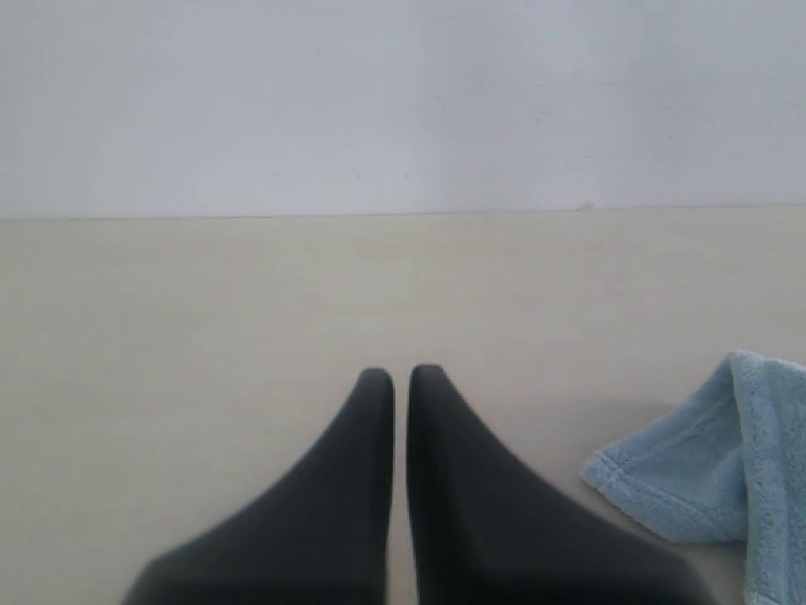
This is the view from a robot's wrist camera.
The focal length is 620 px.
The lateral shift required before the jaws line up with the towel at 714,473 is 184mm to the right.
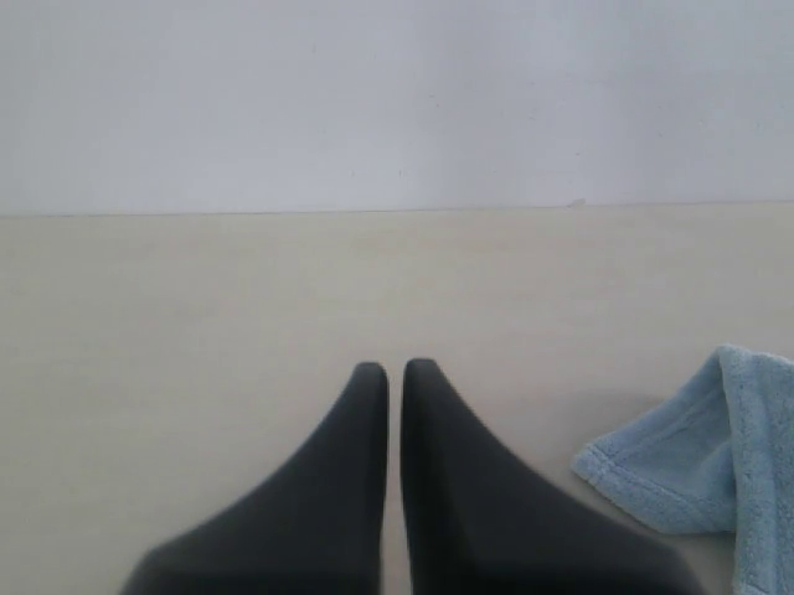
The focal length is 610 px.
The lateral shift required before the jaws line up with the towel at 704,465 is 184mm to the right.
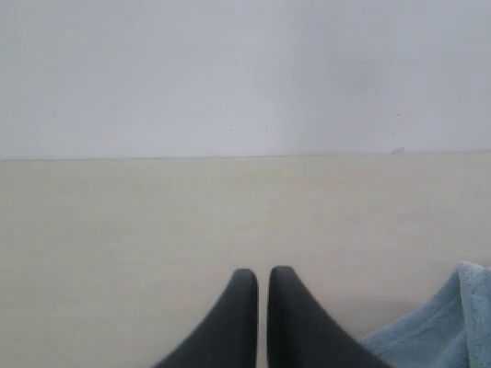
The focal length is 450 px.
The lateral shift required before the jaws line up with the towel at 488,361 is 170mm to the right.
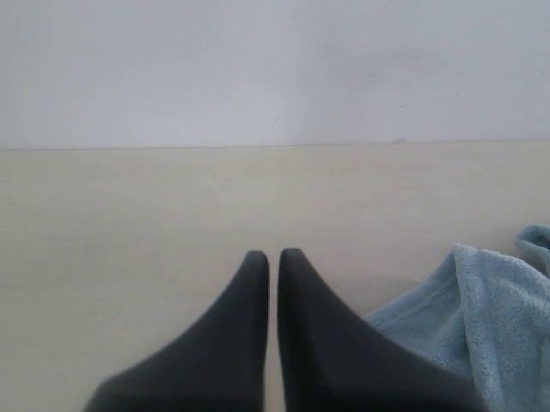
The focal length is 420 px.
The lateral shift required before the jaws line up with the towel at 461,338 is 154mm to the right.
